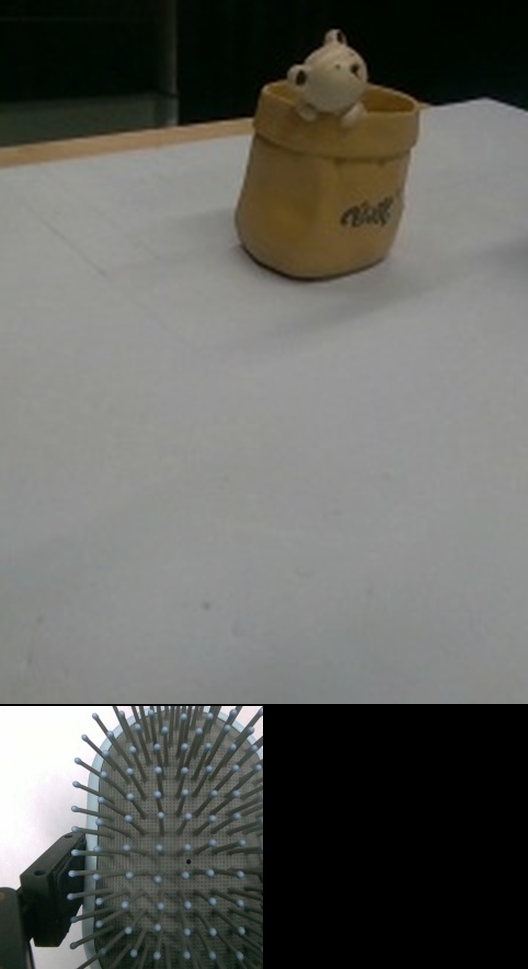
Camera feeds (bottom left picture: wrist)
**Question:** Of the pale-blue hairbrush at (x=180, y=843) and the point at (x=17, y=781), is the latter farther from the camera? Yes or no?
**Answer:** Yes

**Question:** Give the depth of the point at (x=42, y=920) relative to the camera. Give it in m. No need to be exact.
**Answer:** It's about 0.06 m away.

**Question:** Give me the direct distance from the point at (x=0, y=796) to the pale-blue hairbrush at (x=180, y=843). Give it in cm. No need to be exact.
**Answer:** Estimated: 13 cm.

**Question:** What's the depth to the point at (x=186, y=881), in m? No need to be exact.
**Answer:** It's 0.08 m away.

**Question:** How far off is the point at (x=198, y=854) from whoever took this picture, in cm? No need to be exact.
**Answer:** It's roughly 8 cm from the lens.

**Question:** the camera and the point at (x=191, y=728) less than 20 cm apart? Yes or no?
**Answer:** Yes

